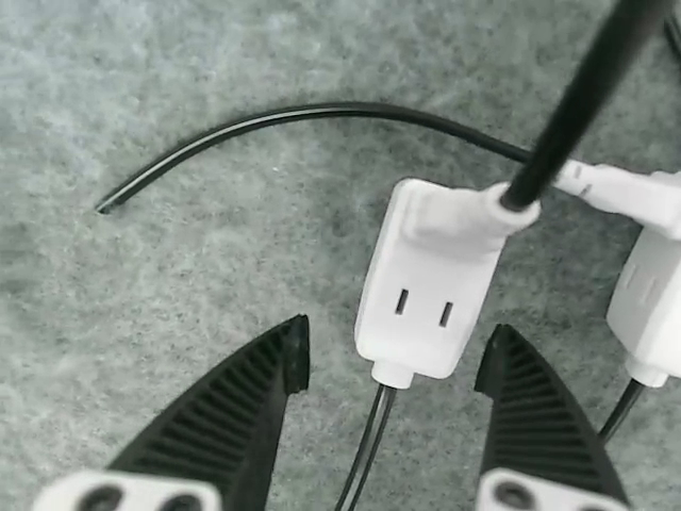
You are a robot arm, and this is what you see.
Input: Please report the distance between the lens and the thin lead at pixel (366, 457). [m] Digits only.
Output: 0.149
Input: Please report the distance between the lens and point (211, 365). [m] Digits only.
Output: 0.154
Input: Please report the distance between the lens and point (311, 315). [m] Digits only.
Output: 0.149
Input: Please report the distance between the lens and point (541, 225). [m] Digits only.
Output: 0.141
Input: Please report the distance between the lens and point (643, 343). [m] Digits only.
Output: 0.124
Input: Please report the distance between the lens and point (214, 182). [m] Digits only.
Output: 0.140
